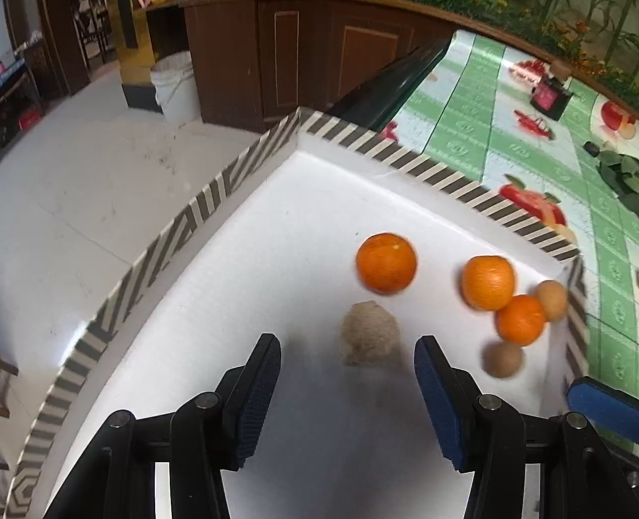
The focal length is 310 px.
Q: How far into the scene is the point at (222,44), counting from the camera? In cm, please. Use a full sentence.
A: The z-distance from the camera to the point at (222,44) is 110.1 centimetres.
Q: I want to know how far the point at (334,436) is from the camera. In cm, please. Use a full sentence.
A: Seen from the camera, the point at (334,436) lies at a depth of 12.5 centimetres.
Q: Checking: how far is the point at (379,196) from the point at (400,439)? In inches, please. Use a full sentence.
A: In the real scene, the point at (379,196) and the point at (400,439) are separated by 6.0 inches, point to point.
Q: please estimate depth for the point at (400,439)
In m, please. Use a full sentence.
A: The z-distance from the camera to the point at (400,439) is 0.125 metres.
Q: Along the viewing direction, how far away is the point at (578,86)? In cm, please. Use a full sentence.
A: The distance between the lens and the point at (578,86) is 34.4 centimetres.
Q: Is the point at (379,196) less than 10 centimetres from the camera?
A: no
